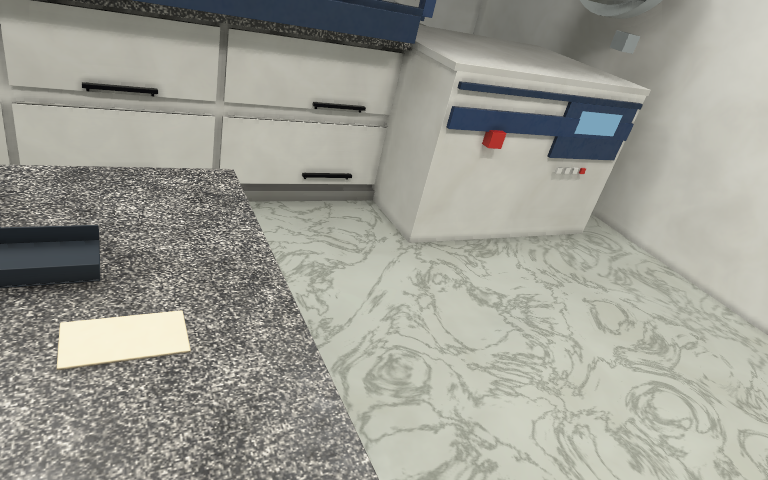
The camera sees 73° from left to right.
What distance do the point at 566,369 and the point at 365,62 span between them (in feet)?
5.491

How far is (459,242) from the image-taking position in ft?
9.050

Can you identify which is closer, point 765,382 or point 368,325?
point 368,325

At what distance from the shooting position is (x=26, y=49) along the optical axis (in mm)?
1940

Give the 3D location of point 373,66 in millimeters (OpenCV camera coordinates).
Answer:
(-52, -859, 2561)

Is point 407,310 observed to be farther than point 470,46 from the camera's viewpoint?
No

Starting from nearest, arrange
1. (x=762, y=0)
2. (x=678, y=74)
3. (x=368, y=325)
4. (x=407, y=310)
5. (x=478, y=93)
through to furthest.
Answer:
1. (x=368, y=325)
2. (x=407, y=310)
3. (x=478, y=93)
4. (x=762, y=0)
5. (x=678, y=74)

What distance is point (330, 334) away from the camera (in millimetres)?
1909

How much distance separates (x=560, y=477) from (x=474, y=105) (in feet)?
5.068

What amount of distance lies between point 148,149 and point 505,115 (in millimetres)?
1638

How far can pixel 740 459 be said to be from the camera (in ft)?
5.943

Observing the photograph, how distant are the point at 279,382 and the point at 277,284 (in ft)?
0.748

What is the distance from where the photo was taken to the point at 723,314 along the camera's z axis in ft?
8.874

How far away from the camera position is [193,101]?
2.311 m

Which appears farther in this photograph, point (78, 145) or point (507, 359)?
point (78, 145)

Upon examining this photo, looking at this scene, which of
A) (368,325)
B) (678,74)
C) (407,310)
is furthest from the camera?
(678,74)

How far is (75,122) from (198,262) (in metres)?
1.640

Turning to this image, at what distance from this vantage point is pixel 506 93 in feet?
7.728

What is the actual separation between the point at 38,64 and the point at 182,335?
1802mm

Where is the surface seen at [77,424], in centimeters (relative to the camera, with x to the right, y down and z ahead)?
(-35.3, 21.3, 59.6)

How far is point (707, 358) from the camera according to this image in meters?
2.315

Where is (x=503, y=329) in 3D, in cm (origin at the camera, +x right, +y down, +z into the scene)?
(50.1, 37.6, 217.0)

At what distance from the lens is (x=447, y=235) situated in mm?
2721
